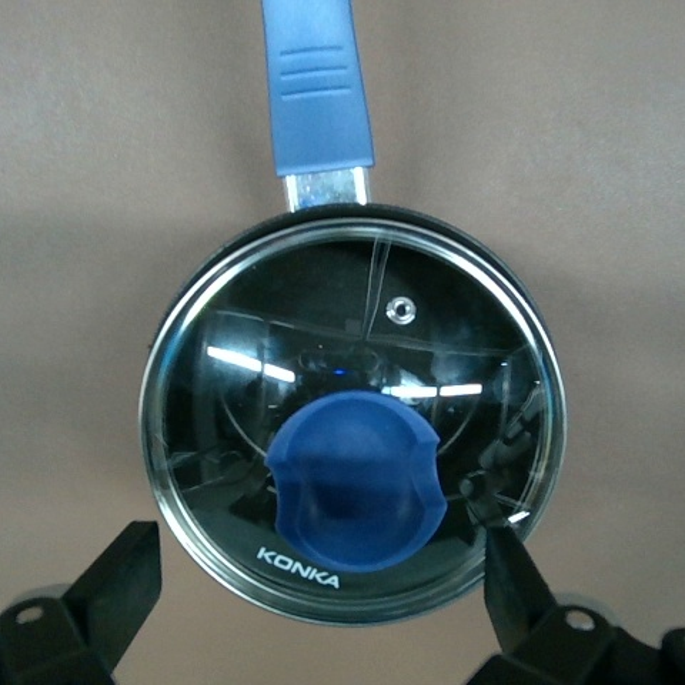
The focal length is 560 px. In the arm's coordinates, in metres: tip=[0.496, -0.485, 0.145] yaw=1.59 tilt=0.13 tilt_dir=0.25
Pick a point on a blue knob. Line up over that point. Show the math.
Blue knob: pixel (357, 478)
Going straight down, the gripper lands at: (325, 528)
Error right in the image ≈ 0.011 m
Error up in the image ≈ 0.016 m
Image right, in the arm's axes = (cos(yaw), sin(yaw)) = (cos(1.59), sin(1.59)) = (-0.019, 1.000)
Image up, in the arm's axes = (-sin(yaw), cos(yaw)) = (-1.000, -0.019)
Move = error right · image right + error up · image up = 0.011 · (-0.019, 1.000) + 0.016 · (-1.000, -0.019) = (-0.016, 0.011) m
Target = tip + move = (0.496, -0.485) + (-0.016, 0.011) = (0.480, -0.474) m
Distance to move = √((-0.016)² + 0.011²) = 0.019 m
Lined up to begin with (within 0.02 m)? 0.019 < 0.02, so yes
